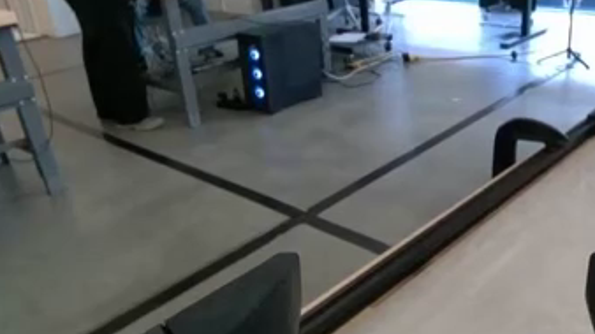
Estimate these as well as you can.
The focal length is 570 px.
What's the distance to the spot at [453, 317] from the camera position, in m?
0.473 meters
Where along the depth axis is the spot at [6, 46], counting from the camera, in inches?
87.6 inches
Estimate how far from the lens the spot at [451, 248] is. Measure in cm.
57.3 centimeters
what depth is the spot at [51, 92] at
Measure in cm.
434.1 centimeters
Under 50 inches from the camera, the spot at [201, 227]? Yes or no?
no
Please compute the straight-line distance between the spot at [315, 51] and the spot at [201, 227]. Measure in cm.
156.5 centimeters
